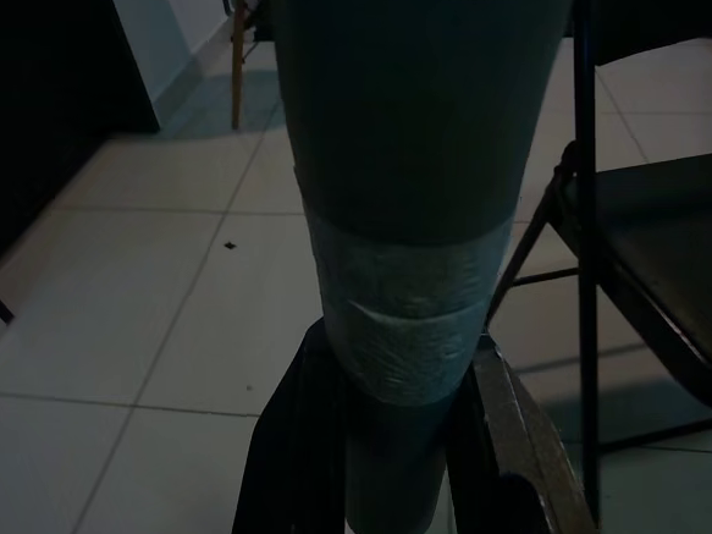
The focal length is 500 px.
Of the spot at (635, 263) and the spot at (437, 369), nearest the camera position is the spot at (437, 369).
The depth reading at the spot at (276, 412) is 7.1 cm.
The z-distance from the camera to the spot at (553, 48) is 4.9 cm.
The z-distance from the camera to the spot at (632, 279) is 53.0 cm.
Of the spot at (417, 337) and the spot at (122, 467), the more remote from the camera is the spot at (122, 467).
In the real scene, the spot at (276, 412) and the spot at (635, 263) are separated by 58.0 cm, point to point.
